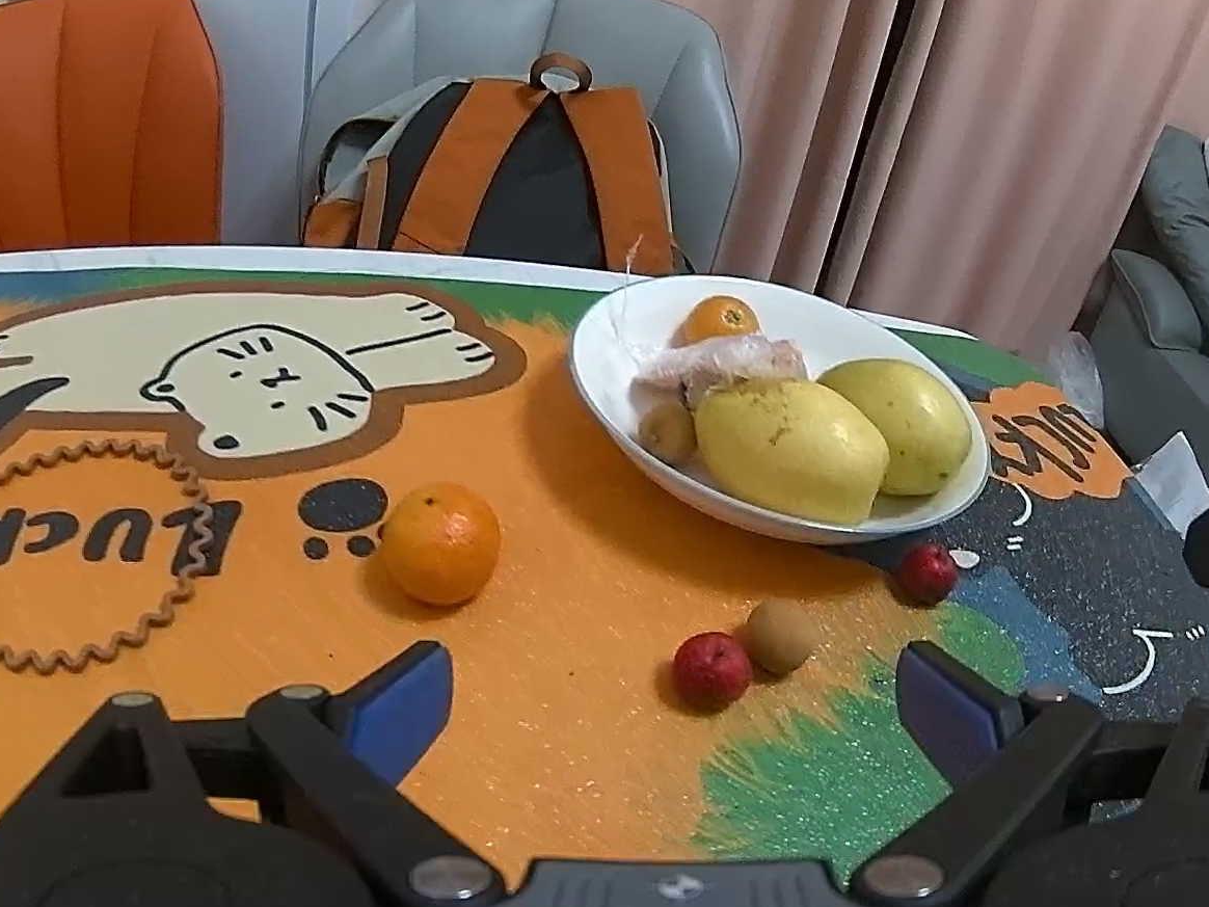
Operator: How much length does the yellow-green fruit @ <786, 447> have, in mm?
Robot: Probably 79 mm.
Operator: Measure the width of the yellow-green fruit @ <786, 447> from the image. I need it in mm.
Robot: Around 52 mm, I'd say.
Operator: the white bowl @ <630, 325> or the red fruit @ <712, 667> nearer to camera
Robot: It looks like the red fruit is nearer.
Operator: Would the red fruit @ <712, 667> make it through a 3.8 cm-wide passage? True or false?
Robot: True
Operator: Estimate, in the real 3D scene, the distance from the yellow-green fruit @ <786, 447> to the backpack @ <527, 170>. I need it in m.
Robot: Straight line: 0.506 m.
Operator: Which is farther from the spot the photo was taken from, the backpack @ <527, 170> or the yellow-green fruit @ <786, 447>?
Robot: The backpack is the farther one.
